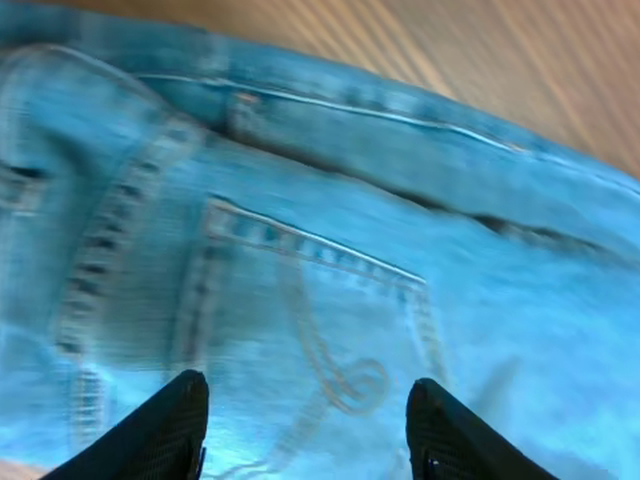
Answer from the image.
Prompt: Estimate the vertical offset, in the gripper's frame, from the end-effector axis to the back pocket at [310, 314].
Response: 6.2 centimeters down

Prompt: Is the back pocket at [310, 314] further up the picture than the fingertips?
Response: yes

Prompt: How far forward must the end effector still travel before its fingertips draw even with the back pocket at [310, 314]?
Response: roughly 11.6 centimeters

